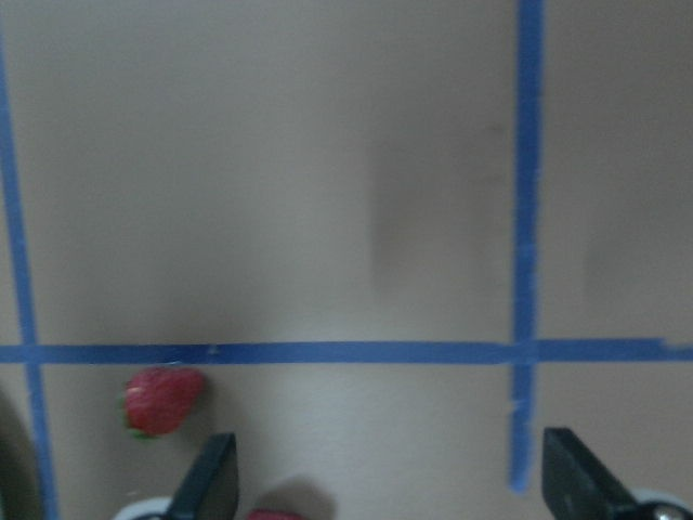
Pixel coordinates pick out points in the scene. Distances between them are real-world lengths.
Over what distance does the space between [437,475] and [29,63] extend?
10.92 inches

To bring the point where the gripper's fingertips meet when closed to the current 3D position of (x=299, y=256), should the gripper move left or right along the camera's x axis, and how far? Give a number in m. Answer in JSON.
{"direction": "left", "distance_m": 0.035}

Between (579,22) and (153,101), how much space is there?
18.6cm

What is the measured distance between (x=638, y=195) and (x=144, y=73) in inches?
8.72

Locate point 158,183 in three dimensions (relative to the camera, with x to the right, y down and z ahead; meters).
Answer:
(-0.090, -0.037, 0.239)

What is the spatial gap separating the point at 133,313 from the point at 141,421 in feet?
0.18

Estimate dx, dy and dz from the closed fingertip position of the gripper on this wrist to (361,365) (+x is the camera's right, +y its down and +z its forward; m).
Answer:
(-0.006, -0.009, 0.075)

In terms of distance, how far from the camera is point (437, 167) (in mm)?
215

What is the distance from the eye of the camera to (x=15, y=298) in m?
0.26

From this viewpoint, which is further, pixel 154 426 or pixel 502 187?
pixel 154 426

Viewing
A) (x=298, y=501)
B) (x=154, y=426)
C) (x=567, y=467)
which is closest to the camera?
(x=567, y=467)

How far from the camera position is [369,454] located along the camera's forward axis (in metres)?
0.24

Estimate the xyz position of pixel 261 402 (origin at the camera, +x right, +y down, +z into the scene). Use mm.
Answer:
(-43, 69, 248)

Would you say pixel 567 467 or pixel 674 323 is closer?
pixel 567 467

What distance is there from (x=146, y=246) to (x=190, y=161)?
48 mm

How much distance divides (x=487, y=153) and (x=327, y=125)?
0.228 feet

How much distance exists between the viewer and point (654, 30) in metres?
0.19

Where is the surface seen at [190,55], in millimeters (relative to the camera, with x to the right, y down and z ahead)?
(-71, -93, 226)

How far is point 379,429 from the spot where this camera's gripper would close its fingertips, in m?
0.08

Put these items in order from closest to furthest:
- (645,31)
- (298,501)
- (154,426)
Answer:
1. (645,31)
2. (154,426)
3. (298,501)

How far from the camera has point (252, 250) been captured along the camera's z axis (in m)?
0.24

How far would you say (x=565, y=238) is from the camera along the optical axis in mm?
210

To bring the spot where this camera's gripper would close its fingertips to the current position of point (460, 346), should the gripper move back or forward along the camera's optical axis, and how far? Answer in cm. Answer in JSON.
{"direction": "forward", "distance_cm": 6.5}

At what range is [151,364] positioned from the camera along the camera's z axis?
0.838ft

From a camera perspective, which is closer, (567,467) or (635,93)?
(567,467)

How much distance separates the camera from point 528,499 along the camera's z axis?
231 millimetres

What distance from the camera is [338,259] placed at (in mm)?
229
